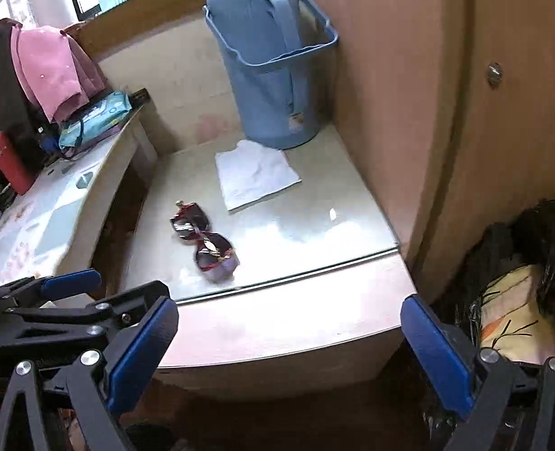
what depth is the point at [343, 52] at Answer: 342 mm
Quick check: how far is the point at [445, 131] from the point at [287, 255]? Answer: 241 mm
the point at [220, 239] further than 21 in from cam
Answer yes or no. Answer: no
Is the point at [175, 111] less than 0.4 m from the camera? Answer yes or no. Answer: no
